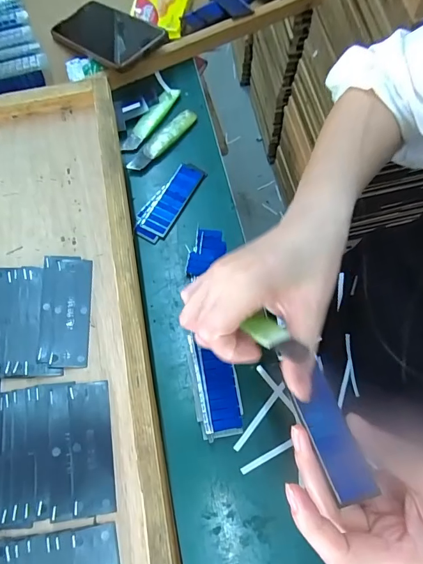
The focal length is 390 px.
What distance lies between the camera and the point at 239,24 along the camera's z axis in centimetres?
51.7

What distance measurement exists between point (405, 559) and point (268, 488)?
13.7cm

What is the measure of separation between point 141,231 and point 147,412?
21.2 centimetres

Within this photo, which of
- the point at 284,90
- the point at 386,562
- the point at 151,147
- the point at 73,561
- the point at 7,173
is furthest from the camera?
the point at 284,90

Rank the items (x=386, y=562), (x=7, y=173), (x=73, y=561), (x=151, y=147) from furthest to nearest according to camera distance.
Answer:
(x=151, y=147) → (x=7, y=173) → (x=73, y=561) → (x=386, y=562)

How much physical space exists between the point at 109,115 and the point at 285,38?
799mm

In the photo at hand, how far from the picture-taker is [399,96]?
355mm

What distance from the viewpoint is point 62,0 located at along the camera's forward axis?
1.912 feet

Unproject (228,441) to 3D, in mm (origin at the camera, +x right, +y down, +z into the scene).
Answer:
(15, 143, 335)

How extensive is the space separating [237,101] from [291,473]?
4.841 feet

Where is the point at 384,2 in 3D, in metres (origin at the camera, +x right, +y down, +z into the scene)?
(0.235, -0.380, 0.594)

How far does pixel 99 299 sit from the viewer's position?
1.042 feet

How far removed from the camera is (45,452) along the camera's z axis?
0.265 meters

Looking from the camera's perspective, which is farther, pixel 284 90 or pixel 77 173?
pixel 284 90

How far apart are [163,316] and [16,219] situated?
16.1 cm

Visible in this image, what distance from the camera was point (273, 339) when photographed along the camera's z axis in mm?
248

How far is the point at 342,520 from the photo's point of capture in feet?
0.718

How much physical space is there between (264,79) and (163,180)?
0.912 meters

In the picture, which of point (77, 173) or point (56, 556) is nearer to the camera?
point (56, 556)

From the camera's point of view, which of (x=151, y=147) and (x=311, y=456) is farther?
(x=151, y=147)

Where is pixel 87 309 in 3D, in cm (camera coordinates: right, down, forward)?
(-10.3, 2.4, 31.3)

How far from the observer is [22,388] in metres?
0.281

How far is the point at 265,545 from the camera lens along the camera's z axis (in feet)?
0.987
